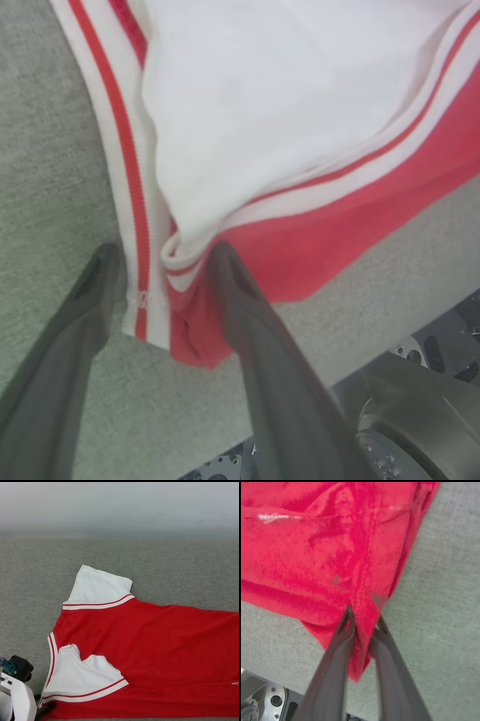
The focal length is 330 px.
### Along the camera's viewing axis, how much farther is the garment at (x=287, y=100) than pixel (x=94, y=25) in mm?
27 millimeters.

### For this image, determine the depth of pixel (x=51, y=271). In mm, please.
86 millimeters.

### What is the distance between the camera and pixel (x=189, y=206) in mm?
95 millimeters.

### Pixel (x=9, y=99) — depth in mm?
75 millimeters.

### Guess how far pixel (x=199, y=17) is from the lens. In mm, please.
91 millimeters.

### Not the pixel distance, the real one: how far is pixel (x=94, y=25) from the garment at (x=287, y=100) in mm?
61 millimeters.

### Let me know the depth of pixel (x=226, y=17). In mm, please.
95 millimeters.

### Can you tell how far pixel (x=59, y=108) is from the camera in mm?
80 millimeters.

